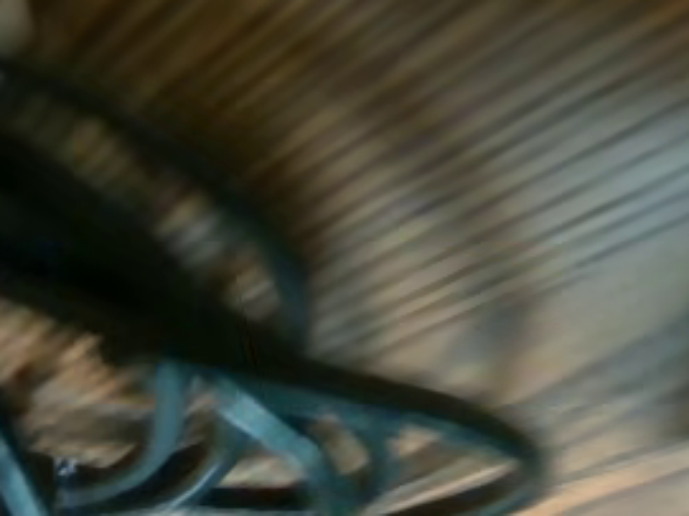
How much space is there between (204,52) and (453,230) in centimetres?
3.2

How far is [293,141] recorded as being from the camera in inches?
3.36

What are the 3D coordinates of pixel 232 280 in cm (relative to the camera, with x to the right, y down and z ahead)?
(-1.3, 0.3, 10.1)

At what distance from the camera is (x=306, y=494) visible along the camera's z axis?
0.127m

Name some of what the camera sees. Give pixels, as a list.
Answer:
- cables (222,418)

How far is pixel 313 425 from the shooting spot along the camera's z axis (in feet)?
0.380

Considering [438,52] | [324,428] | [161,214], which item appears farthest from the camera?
[324,428]

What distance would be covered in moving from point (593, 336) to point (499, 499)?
0.040 meters

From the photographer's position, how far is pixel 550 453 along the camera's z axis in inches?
4.51

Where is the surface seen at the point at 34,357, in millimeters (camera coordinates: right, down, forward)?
(-39, 12, 108)

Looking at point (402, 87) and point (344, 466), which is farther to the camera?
point (344, 466)

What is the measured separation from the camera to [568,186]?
3.23 inches

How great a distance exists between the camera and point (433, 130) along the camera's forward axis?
81 mm

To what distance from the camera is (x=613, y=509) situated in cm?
12.1

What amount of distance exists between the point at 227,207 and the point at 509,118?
0.034 metres

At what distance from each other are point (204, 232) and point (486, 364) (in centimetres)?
3.9

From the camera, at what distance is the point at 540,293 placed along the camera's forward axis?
0.306ft

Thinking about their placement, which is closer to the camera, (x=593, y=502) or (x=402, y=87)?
(x=402, y=87)
